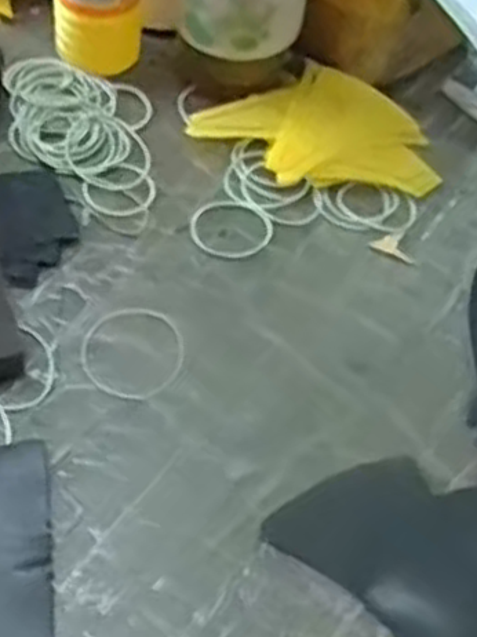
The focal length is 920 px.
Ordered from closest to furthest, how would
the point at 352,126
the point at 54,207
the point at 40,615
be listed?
the point at 40,615
the point at 54,207
the point at 352,126

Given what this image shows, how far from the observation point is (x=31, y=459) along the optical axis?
42.7 cm

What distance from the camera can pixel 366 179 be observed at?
1.835 feet

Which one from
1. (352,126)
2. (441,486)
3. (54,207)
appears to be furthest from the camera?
(352,126)

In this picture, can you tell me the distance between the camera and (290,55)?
603 millimetres

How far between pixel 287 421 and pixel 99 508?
0.102 metres

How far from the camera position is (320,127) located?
57.0 centimetres

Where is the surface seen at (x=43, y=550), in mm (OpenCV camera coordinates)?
(-86, 103, 400)

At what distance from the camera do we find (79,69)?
23.12 inches

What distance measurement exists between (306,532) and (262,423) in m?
0.058

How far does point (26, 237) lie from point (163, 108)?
0.142m

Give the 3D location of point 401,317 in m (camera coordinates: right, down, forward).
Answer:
(0.088, 0.000, 0.503)

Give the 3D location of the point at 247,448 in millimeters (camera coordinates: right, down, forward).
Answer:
(4, 63, 443)

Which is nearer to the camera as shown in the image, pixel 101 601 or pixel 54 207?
pixel 101 601

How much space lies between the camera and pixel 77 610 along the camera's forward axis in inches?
15.31

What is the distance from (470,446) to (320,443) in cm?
7.5

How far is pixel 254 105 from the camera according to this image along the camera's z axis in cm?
57.7

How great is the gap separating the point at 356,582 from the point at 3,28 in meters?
0.418

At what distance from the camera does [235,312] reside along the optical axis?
0.494 meters

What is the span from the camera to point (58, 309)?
1.586 ft

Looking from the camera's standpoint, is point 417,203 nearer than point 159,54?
Yes

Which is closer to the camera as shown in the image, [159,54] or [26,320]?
[26,320]

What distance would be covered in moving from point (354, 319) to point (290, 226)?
2.86 inches
